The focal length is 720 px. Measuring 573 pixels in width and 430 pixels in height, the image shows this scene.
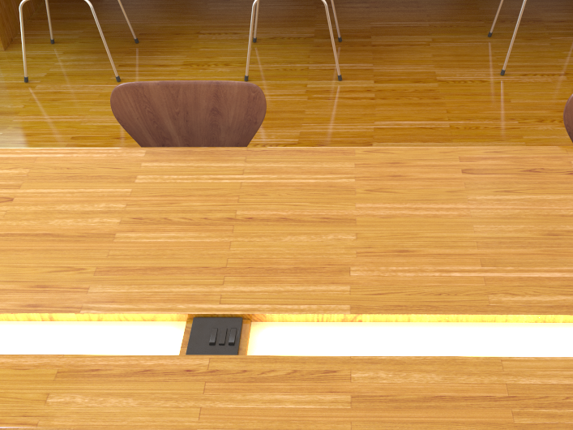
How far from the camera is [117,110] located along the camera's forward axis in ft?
5.99

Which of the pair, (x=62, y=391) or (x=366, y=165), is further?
(x=366, y=165)

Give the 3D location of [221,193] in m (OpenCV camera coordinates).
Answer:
(-0.14, -0.05, 1.59)

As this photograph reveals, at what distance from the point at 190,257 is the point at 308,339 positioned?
30cm

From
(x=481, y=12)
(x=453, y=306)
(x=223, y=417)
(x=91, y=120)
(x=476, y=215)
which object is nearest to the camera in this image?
(x=223, y=417)

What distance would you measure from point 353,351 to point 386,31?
247 centimetres

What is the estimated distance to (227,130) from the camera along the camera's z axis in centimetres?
184

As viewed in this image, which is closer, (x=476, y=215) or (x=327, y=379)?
(x=327, y=379)

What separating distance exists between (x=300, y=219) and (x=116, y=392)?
20.1 inches

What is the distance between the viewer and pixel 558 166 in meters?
1.60

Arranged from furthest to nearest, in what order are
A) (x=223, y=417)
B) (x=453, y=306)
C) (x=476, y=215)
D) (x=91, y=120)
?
(x=91, y=120) > (x=476, y=215) > (x=453, y=306) > (x=223, y=417)

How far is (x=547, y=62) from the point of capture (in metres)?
3.13

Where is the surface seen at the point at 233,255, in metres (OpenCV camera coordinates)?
(-0.11, 0.08, 1.44)

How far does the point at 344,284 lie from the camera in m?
1.36

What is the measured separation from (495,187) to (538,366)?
1.57 ft

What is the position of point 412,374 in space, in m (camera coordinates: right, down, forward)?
(0.21, 0.26, 1.20)

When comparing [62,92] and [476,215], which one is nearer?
[476,215]

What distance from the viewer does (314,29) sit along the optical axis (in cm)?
348

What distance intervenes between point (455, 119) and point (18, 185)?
1.76 meters

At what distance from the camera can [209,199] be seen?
1572 millimetres

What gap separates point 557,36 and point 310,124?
1370 millimetres

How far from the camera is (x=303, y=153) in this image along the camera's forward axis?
1.68 metres

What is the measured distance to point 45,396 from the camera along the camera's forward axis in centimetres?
121
